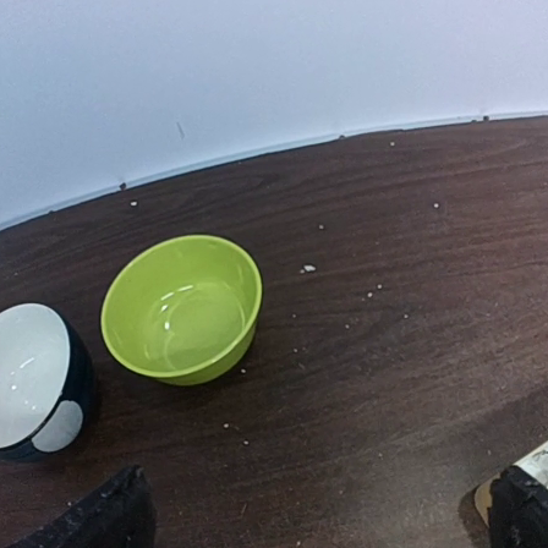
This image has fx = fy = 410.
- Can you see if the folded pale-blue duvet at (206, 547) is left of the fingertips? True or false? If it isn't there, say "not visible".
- not visible
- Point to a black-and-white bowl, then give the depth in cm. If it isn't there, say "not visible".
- (20, 379), 25.6 centimetres
